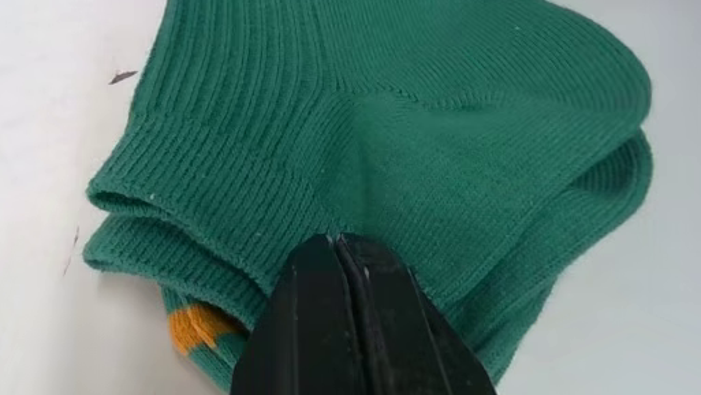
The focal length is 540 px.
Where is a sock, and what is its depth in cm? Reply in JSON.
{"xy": [328, 90], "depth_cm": 11.3}
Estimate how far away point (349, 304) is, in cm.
7.1
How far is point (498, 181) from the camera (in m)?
0.10
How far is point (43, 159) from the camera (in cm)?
13.3
